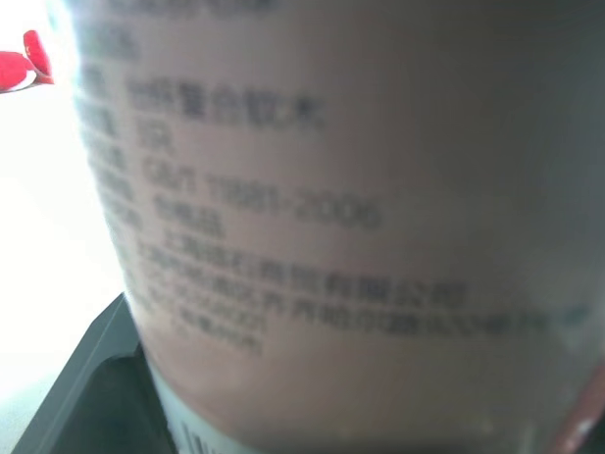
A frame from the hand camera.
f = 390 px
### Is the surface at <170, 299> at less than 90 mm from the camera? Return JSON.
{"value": true}

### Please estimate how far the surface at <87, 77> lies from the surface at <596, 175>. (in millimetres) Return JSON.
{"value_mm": 61}

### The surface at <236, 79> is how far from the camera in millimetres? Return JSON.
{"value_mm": 40}

